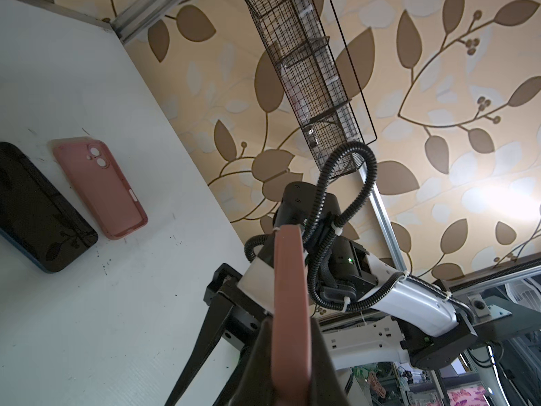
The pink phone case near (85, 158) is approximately 8 centimetres in width.
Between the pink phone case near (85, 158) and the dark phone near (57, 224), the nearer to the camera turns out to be the dark phone.
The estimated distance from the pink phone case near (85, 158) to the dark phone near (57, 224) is 11 centimetres.
